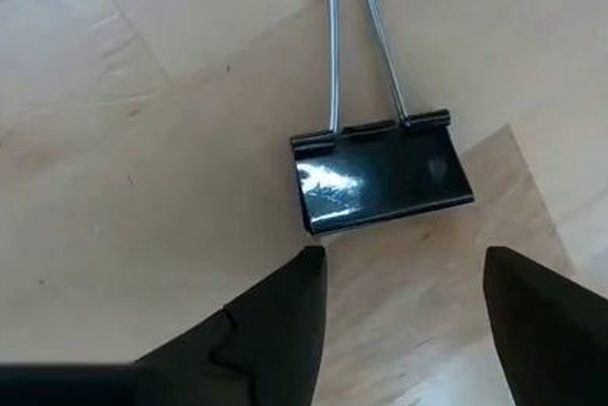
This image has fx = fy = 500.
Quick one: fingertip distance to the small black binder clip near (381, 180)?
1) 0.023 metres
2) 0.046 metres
1
